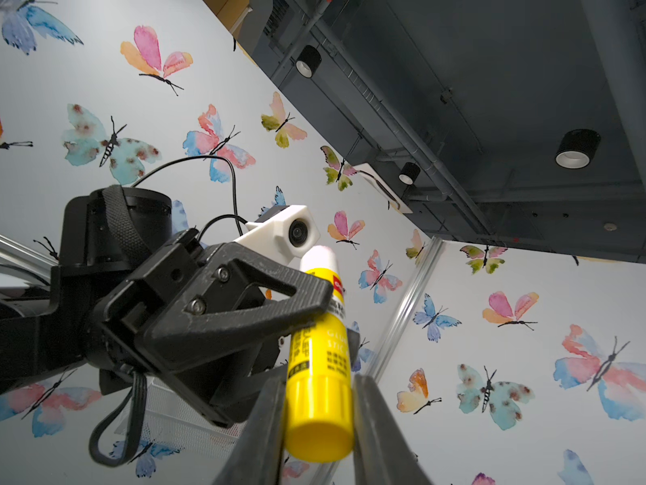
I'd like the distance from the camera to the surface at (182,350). 4.4 in
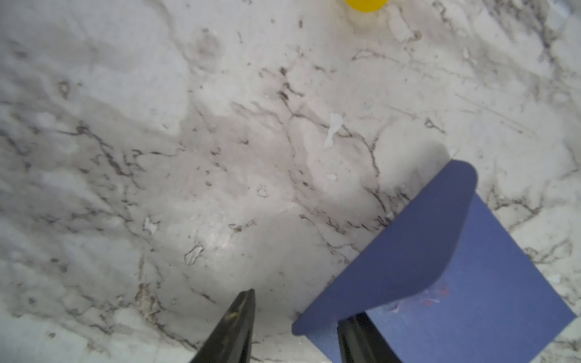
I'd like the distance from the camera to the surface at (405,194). 4.0 in
